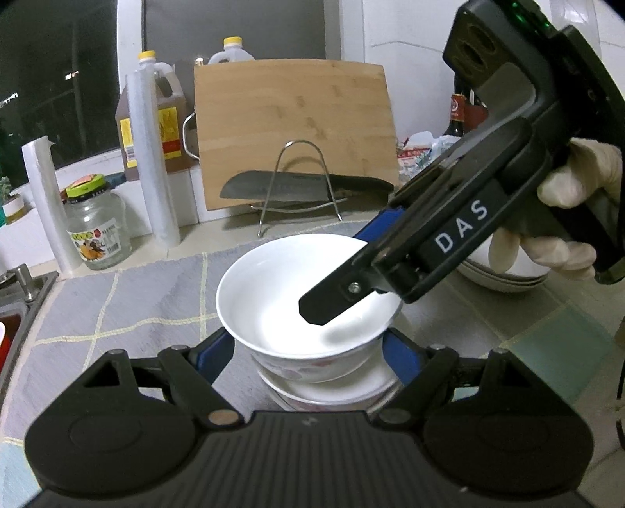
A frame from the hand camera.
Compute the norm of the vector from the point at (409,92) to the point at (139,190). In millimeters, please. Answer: 592 millimeters
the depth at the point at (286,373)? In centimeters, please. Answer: 13.9 centimeters
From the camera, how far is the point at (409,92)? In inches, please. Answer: 21.3 inches
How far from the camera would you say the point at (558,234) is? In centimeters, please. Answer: 10.7 centimeters
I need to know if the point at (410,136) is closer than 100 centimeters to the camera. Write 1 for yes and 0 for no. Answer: 1
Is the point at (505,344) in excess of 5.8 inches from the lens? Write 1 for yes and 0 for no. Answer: 1
